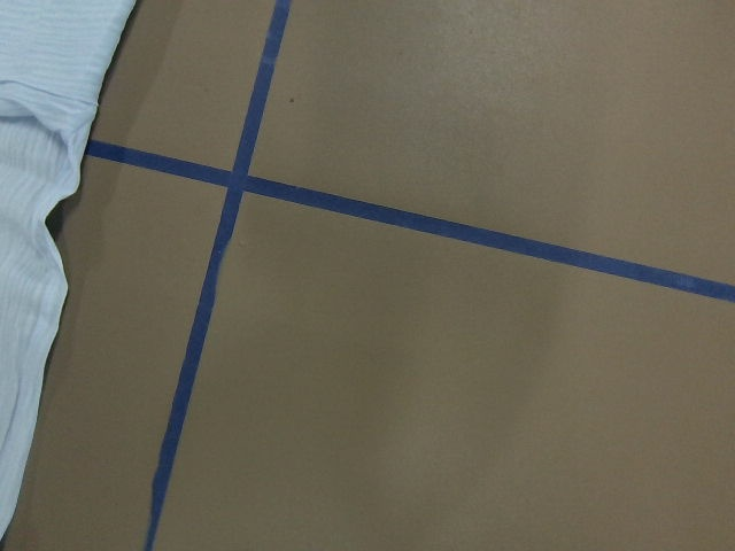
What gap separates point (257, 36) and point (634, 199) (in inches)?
10.00

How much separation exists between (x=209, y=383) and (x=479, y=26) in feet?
0.907

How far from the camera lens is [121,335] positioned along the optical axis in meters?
0.325

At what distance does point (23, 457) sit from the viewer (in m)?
0.320

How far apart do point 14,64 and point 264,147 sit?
0.527ft

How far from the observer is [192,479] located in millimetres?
320

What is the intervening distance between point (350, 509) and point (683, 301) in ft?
0.775

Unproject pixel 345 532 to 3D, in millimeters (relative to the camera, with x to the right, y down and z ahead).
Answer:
(-14, 154, 317)

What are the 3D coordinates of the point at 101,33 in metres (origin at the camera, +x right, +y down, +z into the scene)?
(-0.161, -0.145, 0.319)

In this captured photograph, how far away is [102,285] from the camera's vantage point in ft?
1.072

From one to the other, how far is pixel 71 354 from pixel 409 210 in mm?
225

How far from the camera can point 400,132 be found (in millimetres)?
328

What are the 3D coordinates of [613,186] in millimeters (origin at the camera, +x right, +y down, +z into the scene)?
(150, -53, 324)

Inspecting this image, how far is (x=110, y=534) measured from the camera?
12.56 inches

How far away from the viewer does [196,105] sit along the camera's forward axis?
1.087 feet

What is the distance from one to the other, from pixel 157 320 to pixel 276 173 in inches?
4.55

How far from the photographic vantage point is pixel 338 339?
0.323 meters

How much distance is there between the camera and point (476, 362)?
32.1 centimetres
